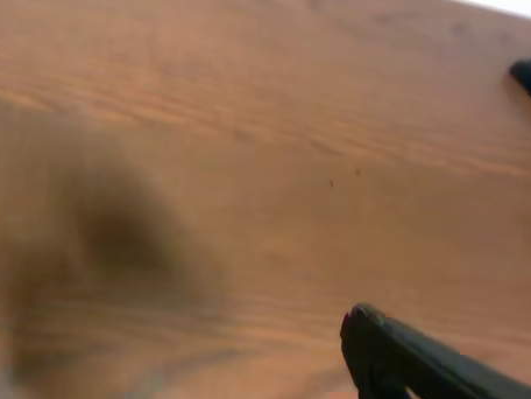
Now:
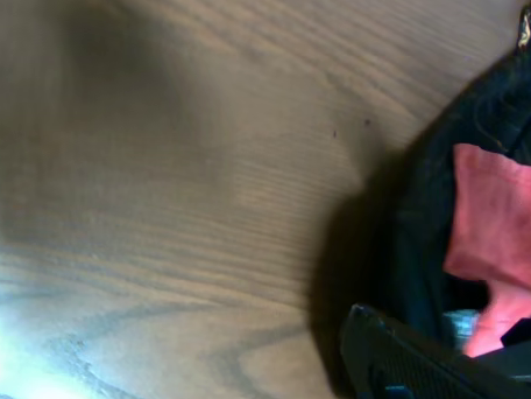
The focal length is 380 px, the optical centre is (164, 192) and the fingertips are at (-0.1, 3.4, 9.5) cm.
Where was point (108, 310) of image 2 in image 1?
[164, 362]
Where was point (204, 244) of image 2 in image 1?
[241, 289]
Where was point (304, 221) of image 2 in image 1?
[329, 259]
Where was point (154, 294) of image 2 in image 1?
[204, 342]
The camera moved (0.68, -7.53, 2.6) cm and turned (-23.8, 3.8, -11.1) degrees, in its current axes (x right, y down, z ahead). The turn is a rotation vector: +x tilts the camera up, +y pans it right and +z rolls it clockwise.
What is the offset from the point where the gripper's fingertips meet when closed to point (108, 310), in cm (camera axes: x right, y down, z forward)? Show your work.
Same point in image 1: (164, 362)
Lens distortion: small
Without the rotation = (164, 362) rotated by (23.8, -3.8, 11.1) degrees = (124, 190)
Parallax in y = 190 - 310 = -120 px
Pixels from centre = 190 - 192 = -2 px
Depth = (focal length * move down - pixels from centre * move ahead) / parallax = (380 * (-7.53) - (-2) * 2.6) / (-120) = (-2861.4 - (-5.2)) / (-120) = -2856.2 / (-120) = 23.8 cm
Right of the camera = (x - centre x) * depth / focal length = (108 - 164) * 23.8 / 380 = -3.5 cm
Down from the camera = (y - centre y) * depth / focal length = (310 - 192) * 23.8 / 380 = 7.4 cm
Offset = (right, down, depth) - fingertips = (-3.5, 7.4, 23.8) - (-0.1, 3.4, 9.5) = (-3.4, 4.0, 14.3) cm
Is that point where the fingertips would close? no
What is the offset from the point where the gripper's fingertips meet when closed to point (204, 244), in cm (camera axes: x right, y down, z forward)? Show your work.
Same point in image 1: (241, 289)
Lens distortion: small
Without the rotation = (241, 289) rotated by (23.8, -3.8, 11.1) degrees = (209, 140)
Parallax in y = 140 - 244 = -104 px
Pixels from centre = 140 - 192 = -52 px
Depth = (focal length * move down - pixels from centre * move ahead) / parallax = (380 * (-7.53) - (-52) * 2.6) / (-104) = (-2861.4 - (-135.2)) / (-104) = -2726.2 / (-104) = 26.2 cm
Right of the camera = (x - centre x) * depth / focal length = (204 - 164) * 26.2 / 380 = 2.8 cm
Down from the camera = (y - centre y) * depth / focal length = (244 - 192) * 26.2 / 380 = 3.6 cm
Offset = (right, down, depth) - fingertips = (2.8, 3.6, 26.2) - (-0.1, 3.4, 9.5) = (2.9, 0.2, 16.7) cm
Is that point where the fingertips would close? no
